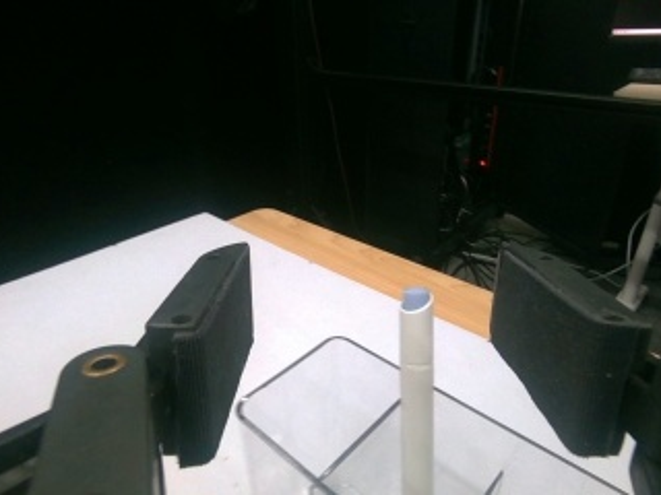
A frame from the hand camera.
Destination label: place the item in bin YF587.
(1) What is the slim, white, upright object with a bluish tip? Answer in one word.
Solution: Pen
(2) Find the depth of the point at x=531, y=149. Use m. A rough figure will do.
Solution: 1.7
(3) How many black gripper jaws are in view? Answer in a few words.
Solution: Two jaws
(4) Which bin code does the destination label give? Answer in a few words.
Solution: Bin YF587
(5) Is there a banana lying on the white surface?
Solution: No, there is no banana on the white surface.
(6) Depth check: which is nearer the camera, the point at x=127, y=318 or the pen located at x=416, y=403?
Solution: pen located at x=416, y=403
